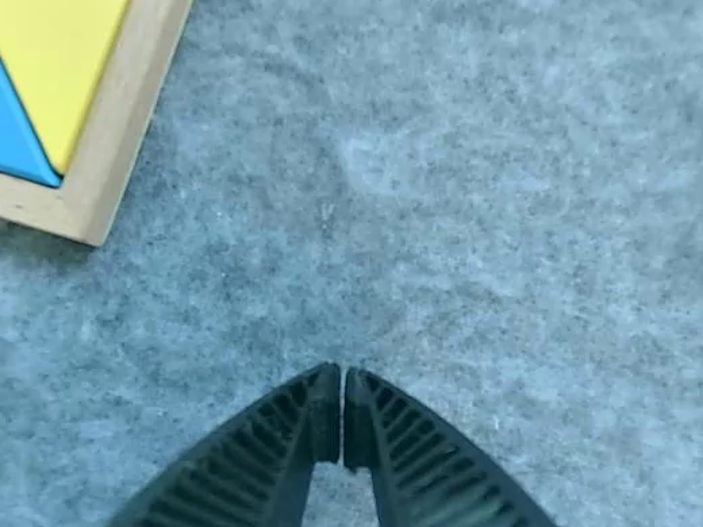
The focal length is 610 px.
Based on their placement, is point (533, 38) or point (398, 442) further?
point (533, 38)

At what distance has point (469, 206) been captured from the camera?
13.9 cm

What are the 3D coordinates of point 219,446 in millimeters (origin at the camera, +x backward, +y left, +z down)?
(-98, 21, 29)

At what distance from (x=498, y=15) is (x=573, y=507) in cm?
11.3

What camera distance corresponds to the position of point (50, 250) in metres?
0.143

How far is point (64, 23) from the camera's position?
0.139 m

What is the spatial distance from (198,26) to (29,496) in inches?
4.45

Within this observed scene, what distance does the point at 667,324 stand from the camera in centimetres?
13.3

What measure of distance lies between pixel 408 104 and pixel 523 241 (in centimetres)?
4.2

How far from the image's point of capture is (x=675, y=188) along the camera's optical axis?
13.7cm

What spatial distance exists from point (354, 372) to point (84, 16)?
99 millimetres

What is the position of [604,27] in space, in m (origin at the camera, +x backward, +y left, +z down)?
(-0.143, -0.060, -0.056)

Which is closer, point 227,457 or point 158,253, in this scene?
point 227,457

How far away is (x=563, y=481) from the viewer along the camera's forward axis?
13.0cm

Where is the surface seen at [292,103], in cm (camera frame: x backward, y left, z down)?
(-14.4, 1.4, -3.8)

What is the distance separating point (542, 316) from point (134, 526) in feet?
0.300

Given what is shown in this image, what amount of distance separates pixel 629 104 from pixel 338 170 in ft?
0.228

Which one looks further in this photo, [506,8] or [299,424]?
[506,8]

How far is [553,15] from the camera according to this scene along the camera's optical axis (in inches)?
5.67

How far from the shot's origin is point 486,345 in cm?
13.4

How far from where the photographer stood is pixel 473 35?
0.474 ft
